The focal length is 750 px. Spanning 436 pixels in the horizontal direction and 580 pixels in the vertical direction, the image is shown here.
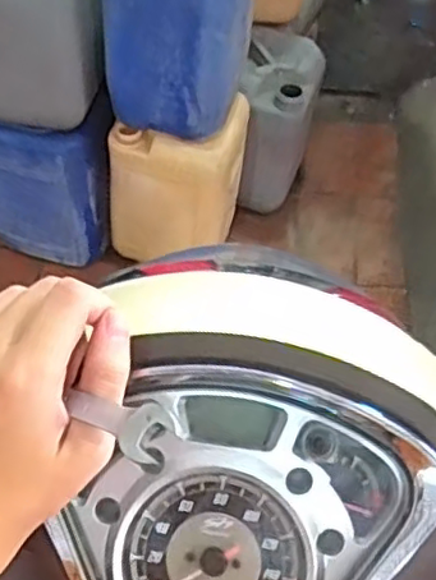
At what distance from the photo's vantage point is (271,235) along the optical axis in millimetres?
1896

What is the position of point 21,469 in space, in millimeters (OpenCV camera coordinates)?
(-80, 73, 301)

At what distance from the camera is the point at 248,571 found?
1.194 ft

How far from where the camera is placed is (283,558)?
365 millimetres

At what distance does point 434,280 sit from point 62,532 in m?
1.625

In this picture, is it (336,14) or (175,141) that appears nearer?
(175,141)

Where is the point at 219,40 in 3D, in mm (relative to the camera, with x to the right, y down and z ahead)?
(1, -441, 1354)

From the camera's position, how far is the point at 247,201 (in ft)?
6.106

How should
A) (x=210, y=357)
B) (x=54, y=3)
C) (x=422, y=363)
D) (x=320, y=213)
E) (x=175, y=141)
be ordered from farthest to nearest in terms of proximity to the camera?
(x=320, y=213) → (x=175, y=141) → (x=54, y=3) → (x=422, y=363) → (x=210, y=357)

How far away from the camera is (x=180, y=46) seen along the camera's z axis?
134.2 centimetres

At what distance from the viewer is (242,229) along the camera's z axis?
190.5cm

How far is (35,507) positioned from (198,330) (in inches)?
4.27

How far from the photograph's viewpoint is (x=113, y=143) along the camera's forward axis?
1.567 meters

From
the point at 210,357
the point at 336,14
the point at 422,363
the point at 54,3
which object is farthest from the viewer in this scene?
the point at 336,14

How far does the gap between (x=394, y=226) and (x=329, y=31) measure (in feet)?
3.159

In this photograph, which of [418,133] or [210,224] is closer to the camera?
[210,224]

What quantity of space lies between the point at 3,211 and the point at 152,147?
397mm

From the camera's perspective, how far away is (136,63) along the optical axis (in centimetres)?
138.5

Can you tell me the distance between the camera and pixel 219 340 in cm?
35.4

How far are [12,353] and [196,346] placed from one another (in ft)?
0.292

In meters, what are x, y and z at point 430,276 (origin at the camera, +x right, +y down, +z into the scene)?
(0.514, -0.031, 1.866)

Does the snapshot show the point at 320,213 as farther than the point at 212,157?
Yes

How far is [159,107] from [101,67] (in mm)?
161
